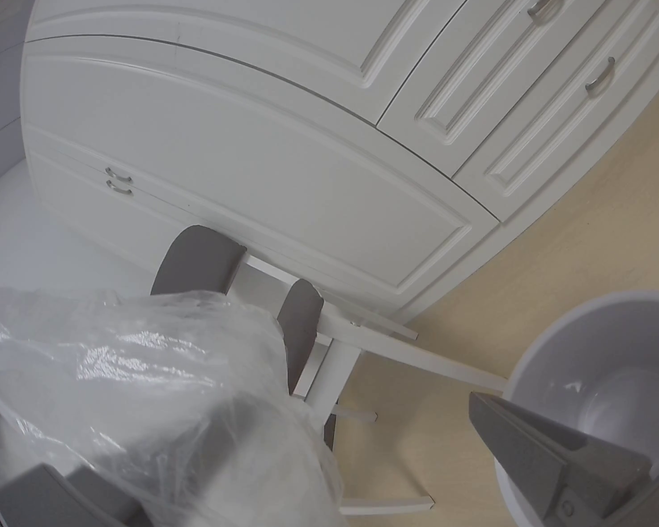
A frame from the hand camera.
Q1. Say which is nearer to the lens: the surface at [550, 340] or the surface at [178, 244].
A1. the surface at [550, 340]

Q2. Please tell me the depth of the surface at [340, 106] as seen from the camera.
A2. ~38.1 centimeters

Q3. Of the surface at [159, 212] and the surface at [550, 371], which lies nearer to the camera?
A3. the surface at [550, 371]

